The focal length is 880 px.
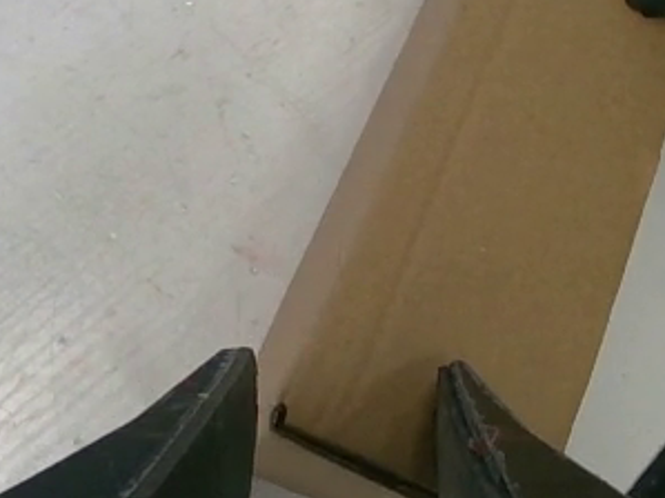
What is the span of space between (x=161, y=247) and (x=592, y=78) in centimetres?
12.3

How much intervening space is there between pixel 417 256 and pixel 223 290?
0.320 ft

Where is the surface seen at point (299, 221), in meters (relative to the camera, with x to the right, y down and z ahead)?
(-0.009, -0.008, 0.251)

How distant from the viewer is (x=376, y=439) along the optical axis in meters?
0.144

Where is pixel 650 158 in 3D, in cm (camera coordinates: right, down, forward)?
(6.4, -1.8, 17.4)

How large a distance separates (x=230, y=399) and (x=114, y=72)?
0.151 m

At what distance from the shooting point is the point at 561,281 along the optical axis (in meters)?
0.160

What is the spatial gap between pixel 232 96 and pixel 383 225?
0.115 m

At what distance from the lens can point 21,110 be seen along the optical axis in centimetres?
24.2

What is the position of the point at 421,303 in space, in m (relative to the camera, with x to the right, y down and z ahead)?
(0.016, 0.010, 0.152)

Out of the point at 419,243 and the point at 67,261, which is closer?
the point at 419,243

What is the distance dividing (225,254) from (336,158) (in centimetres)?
4.4

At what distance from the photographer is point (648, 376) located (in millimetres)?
264

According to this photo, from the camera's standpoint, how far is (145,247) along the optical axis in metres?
0.240

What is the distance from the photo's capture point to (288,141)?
10.12 inches

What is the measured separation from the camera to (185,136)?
251 mm

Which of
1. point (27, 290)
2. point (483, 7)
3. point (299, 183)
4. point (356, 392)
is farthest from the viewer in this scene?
point (299, 183)

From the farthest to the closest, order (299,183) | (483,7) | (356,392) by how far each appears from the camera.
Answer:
(299,183)
(483,7)
(356,392)

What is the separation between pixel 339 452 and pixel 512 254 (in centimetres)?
4.8

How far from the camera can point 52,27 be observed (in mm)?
251

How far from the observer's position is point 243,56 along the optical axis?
26.1 cm

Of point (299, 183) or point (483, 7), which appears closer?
point (483, 7)
